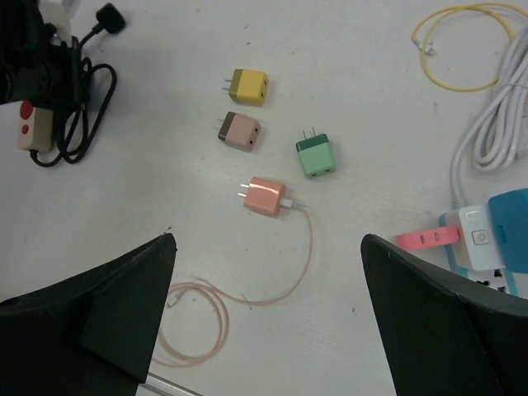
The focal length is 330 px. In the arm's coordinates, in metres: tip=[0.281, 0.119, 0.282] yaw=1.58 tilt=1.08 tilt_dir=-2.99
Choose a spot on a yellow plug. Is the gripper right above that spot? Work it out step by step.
Yellow plug: at (248, 90)
Where the gripper would land: (324, 255)
Error right in the picture ≈ -0.091 m
Error up in the picture ≈ 0.218 m
Picture right, in the arm's axes = (cos(yaw), sin(yaw)) = (cos(1.58), sin(1.58)) = (-0.009, 1.000)
Picture up, in the arm's axes = (-sin(yaw), cos(yaw)) = (-1.000, -0.009)
Move = error right · picture right + error up · picture up = -0.091 · (-0.009, 1.000) + 0.218 · (-1.000, -0.009) = (-0.217, -0.093) m
New position = tip + move = (0.281, 0.119) + (-0.217, -0.093) = (0.064, 0.026) m
Length of the move = √((-0.217)² + (-0.093)²) = 0.236 m
Lined up (within 0.02 m)? 0.236 ≥ 0.02, so no
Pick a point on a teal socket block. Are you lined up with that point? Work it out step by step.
Teal socket block: at (314, 150)
Where the gripper would land: (324, 255)
Error right in the picture ≈ -0.006 m
Error up in the picture ≈ 0.127 m
Picture right, in the arm's axes = (cos(yaw), sin(yaw)) = (cos(1.58), sin(1.58)) = (-0.009, 1.000)
Picture up, in the arm's axes = (-sin(yaw), cos(yaw)) = (-1.000, -0.009)
Move = error right · picture right + error up · picture up = -0.006 · (-0.009, 1.000) + 0.127 · (-1.000, -0.009) = (-0.127, -0.007) m
New position = tip + move = (0.281, 0.119) + (-0.127, -0.007) = (0.154, 0.112) m
Length of the move = √((-0.127)² + (-0.007)²) = 0.127 m
Lined up (within 0.02 m)? 0.127 ≥ 0.02, so no
